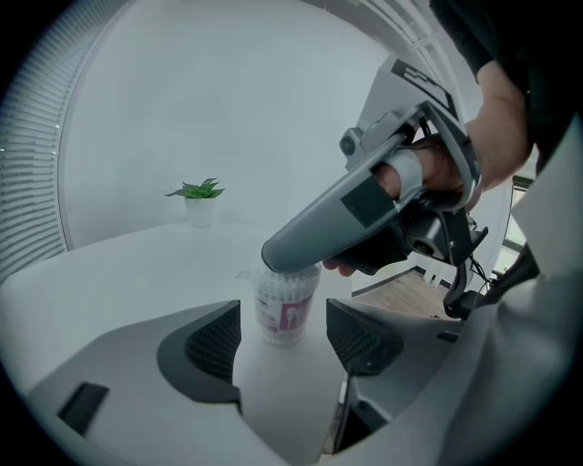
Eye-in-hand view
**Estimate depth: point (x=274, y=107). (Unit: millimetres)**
Approximately 539 millimetres.

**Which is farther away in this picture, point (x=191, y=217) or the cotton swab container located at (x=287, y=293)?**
Point (x=191, y=217).

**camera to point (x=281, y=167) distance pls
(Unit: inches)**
Approximately 25.3 inches.

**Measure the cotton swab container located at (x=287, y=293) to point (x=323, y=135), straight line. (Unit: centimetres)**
Approximately 84.7 centimetres.

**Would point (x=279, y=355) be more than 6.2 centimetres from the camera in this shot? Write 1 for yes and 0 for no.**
1

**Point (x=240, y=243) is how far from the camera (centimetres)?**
Approximately 33.7 centimetres.

